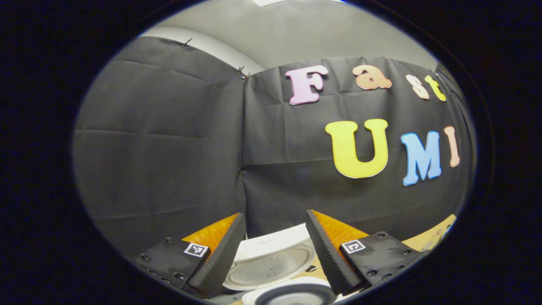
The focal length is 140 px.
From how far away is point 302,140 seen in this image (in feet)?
2.398

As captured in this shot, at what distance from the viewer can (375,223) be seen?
1.599ft

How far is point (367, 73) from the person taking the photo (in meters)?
0.563

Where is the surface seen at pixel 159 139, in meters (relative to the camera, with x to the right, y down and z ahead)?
(-0.519, -0.077, 0.456)

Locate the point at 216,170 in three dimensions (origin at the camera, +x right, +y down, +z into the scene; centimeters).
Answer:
(-31.4, 10.6, 71.3)

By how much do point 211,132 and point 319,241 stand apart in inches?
30.63

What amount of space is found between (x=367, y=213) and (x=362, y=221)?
0.192ft

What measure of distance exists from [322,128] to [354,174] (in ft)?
1.071

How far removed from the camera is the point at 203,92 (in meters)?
0.684

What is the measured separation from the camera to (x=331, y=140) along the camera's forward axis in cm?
65.2

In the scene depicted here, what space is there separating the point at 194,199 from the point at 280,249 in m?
0.576

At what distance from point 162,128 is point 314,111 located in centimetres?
82.0

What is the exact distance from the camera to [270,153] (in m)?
0.803

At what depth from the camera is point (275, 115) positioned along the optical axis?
0.850m

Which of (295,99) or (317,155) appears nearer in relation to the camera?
(317,155)

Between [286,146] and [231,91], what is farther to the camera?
[231,91]

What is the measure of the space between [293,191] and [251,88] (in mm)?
941

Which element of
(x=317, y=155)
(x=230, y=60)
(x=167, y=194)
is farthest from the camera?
(x=230, y=60)

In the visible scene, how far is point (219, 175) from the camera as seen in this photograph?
28.47 inches

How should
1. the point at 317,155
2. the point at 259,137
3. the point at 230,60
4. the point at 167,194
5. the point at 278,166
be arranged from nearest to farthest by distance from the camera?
1. the point at 167,194
2. the point at 317,155
3. the point at 278,166
4. the point at 259,137
5. the point at 230,60

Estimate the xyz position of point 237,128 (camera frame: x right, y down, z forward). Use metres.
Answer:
(-0.239, -0.204, 0.900)

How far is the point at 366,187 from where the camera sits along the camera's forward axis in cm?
54.4

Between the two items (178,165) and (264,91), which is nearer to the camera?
(178,165)
